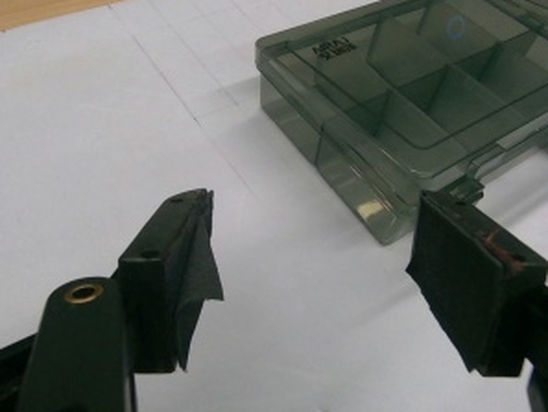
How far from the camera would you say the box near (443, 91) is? Maybe 25.1 cm.
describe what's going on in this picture a gripper with two black fingers is held open over a white surface with some faint lines on it. a grey-green compartment case sits beyond the fingers toward the upper right, and a bit of wood-coloured surface shows in the top left corner.
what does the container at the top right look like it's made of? see-through tinted plastic
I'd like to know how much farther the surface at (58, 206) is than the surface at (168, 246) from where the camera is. My estimate is 13.9 cm.
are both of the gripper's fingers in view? yes, one is on the left and the other is on the right.
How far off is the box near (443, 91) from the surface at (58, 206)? Straight line: 23.7 cm.
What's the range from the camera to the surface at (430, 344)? Looks like 18.6 cm.
